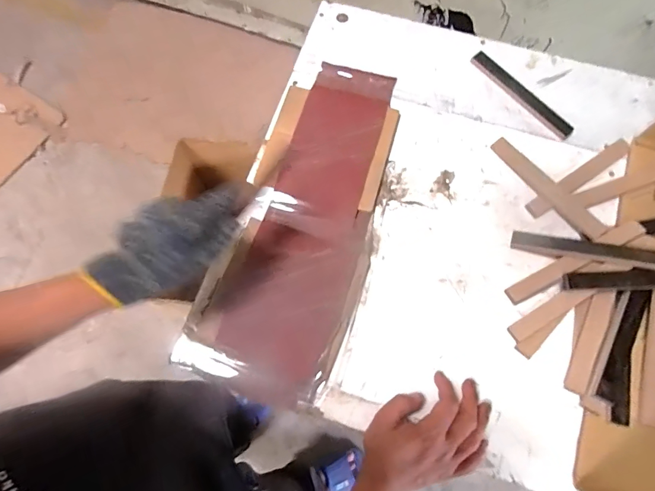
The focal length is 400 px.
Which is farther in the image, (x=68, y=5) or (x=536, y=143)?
(x=68, y=5)

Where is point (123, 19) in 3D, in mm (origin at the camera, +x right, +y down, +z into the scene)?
(-836, -926, 1624)

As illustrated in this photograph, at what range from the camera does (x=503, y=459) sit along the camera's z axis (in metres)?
0.43

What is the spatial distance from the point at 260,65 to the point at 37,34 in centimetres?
99.4

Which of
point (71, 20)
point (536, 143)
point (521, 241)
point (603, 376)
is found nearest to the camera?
point (603, 376)

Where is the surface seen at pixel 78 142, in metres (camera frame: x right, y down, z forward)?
(-0.930, -0.387, 1.483)

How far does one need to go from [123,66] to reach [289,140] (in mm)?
1400

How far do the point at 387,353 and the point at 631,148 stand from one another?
439mm

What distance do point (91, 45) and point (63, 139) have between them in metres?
0.45

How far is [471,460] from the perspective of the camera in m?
0.42

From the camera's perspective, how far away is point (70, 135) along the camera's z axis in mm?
1491

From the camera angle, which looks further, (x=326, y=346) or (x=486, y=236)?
(x=486, y=236)

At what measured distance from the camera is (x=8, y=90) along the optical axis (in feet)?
4.85

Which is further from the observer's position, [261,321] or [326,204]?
[326,204]

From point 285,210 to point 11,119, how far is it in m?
1.55

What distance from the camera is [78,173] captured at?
4.794 ft

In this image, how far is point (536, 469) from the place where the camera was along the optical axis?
426 mm

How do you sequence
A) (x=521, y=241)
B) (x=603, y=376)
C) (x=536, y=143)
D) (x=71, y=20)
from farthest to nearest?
1. (x=71, y=20)
2. (x=536, y=143)
3. (x=521, y=241)
4. (x=603, y=376)

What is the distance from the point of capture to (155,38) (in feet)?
5.19

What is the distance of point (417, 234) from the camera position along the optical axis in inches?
20.16

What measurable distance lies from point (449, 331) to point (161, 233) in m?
0.34

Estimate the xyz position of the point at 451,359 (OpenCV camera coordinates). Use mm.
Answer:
(143, 132, 458)

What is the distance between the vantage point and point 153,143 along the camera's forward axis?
1.50 m
